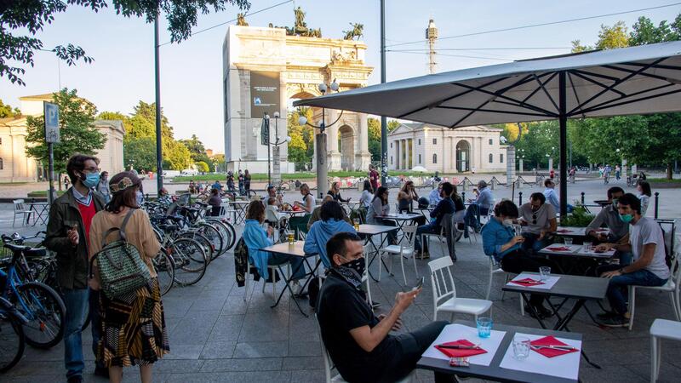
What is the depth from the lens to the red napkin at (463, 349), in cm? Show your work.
Edge pixels: (434, 346), (487, 352)
Actual size across the view ≈ 32.0 cm
Size in pixels = √((487 − 434)² + (352 − 346)²) = 53 px
Focal length ≈ 480 px
Depth = focal length × actual size / size in pixels = 480 × 32.0 / 53 = 289.8 cm
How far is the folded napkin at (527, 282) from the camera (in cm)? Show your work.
Edge pixels: (509, 281), (544, 283)
Actual size across the view ≈ 33.9 cm
Size in pixels = √((544 − 509)² + (283 − 281)²) = 35 px
Depth = focal length × actual size / size in pixels = 480 × 33.9 / 35 = 464.9 cm
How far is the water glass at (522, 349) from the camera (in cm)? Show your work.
Edge pixels: (521, 338), (521, 359)
Actual size across the view ≈ 12.1 cm
Size in pixels = 359 − 338 = 21 px
Depth = focal length × actual size / size in pixels = 480 × 12.1 / 21 = 276.6 cm
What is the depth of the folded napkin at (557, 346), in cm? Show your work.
Edge pixels: (529, 342), (578, 350)
Actual size across the view ≈ 31.6 cm
Size in pixels = √((578 − 529)² + (350 − 342)²) = 50 px
Depth = focal length × actual size / size in pixels = 480 × 31.6 / 50 = 303.4 cm
